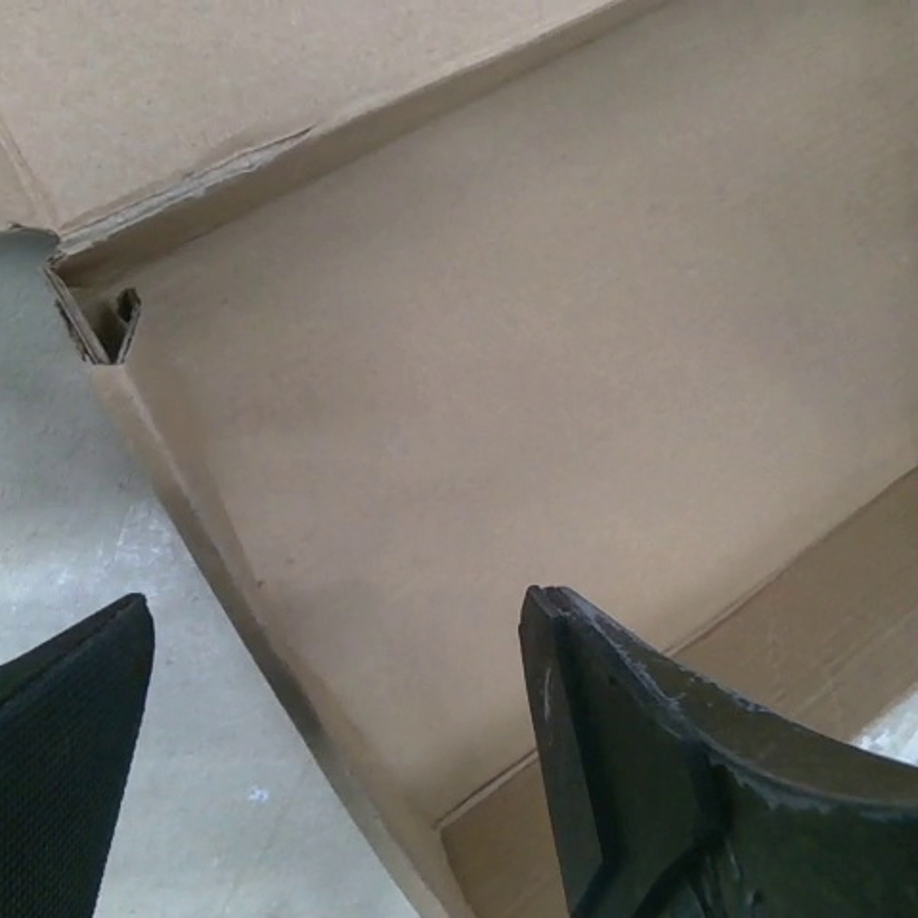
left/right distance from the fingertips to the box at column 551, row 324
4.8 cm right
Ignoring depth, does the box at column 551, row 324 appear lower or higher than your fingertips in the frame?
higher
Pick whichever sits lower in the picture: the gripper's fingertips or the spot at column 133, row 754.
the spot at column 133, row 754
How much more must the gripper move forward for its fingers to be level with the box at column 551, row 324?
~8.4 cm
